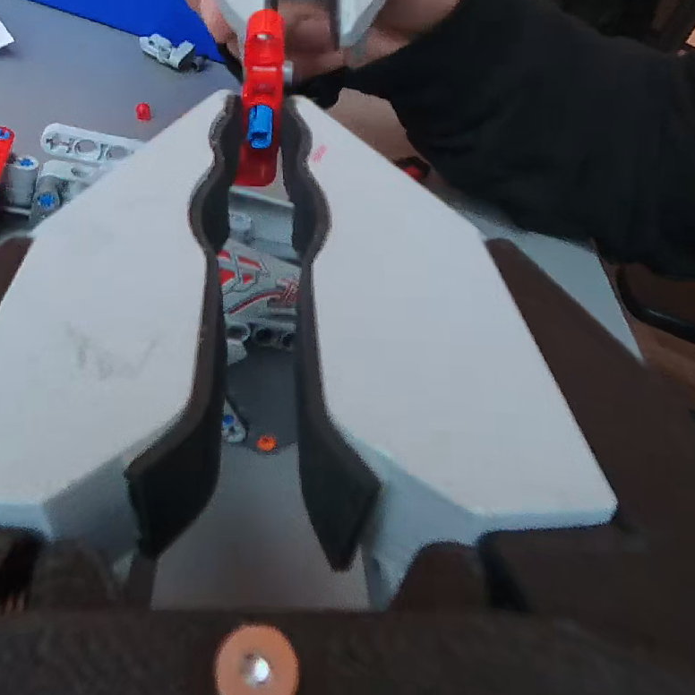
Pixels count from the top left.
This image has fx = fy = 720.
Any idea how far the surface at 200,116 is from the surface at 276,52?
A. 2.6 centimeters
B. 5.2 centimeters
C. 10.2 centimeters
A
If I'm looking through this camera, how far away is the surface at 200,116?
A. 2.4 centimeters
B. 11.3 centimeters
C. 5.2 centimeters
B
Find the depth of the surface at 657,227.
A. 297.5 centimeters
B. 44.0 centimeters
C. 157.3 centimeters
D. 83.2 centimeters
B
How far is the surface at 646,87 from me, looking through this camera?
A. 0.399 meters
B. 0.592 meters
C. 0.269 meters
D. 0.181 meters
A
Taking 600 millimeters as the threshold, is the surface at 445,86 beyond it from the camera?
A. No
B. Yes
A
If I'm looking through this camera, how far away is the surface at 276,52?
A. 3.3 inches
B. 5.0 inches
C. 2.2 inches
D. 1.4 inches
B
